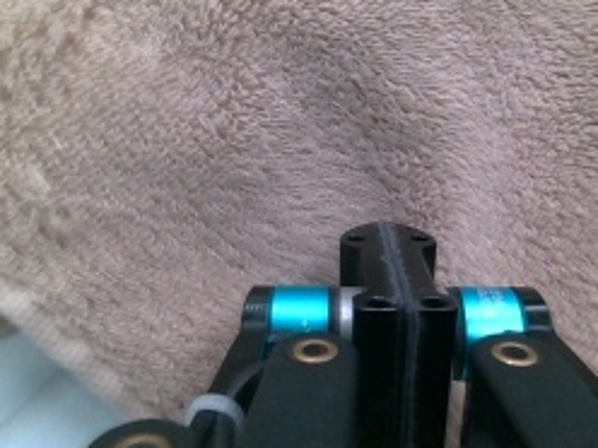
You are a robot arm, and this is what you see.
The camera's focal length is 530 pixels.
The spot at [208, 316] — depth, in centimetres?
9.6 centimetres.
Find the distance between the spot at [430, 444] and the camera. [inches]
3.1 inches.
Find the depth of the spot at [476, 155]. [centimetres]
13.0 centimetres.
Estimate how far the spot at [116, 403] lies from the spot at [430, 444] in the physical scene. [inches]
2.4 inches.
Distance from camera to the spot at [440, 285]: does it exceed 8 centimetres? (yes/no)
Yes.
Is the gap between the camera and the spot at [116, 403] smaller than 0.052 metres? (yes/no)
No.
